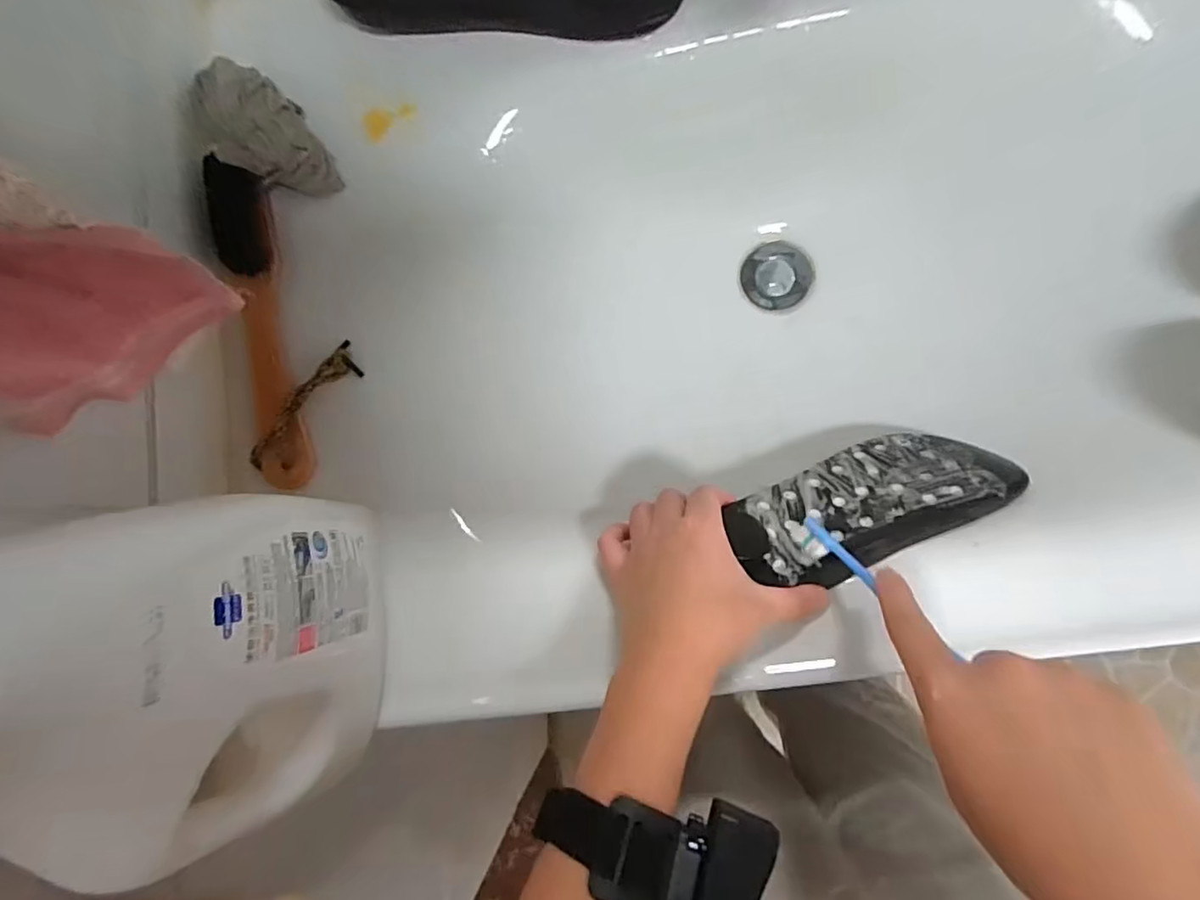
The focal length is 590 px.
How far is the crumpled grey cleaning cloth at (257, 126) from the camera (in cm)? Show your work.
Endpoints: (188, 109), (345, 184)
Physical span ≈ 11.4 cm
Span in the image = √((345 - 188)² + (184 - 109)²) = 174 px
Distance = focal length × physical span / span in the image = 590 × 11.4 / 174 = 38.7 cm
